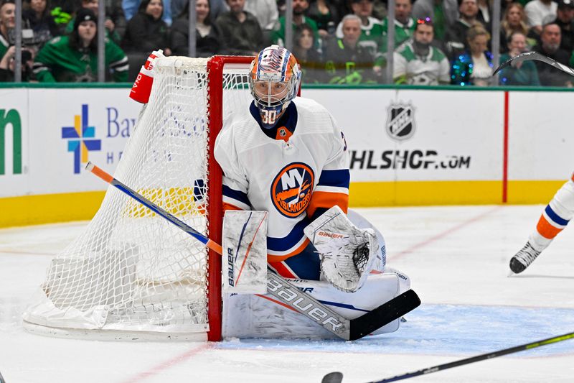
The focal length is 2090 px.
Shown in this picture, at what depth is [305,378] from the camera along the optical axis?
570 centimetres

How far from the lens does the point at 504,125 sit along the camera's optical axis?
1501 cm

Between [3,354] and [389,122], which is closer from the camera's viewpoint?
[3,354]

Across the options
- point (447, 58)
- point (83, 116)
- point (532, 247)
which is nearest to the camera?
point (532, 247)

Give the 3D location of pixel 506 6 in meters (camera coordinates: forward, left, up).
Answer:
(15.49, -1.62, 1.37)

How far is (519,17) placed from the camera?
1555 cm

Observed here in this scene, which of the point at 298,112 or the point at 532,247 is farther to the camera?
the point at 532,247

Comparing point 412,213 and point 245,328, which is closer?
point 245,328

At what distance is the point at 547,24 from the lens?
1579 cm

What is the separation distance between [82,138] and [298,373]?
7039 mm

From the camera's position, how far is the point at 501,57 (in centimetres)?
1531

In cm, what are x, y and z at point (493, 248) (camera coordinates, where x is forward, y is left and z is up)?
(1105, -109, -30)

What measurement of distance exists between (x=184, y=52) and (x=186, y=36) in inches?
4.7

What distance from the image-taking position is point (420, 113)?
48.3 ft

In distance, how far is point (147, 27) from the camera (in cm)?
1367

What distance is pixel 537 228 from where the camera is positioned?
30.8ft

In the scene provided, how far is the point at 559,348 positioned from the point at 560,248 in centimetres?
481

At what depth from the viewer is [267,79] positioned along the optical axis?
6219 millimetres

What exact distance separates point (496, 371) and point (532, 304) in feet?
7.20

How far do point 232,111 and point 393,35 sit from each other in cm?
796

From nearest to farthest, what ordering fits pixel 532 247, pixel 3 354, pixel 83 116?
pixel 3 354, pixel 532 247, pixel 83 116

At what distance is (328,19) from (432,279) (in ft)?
19.9

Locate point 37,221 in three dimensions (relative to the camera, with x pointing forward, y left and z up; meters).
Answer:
(12.51, 1.49, -0.18)
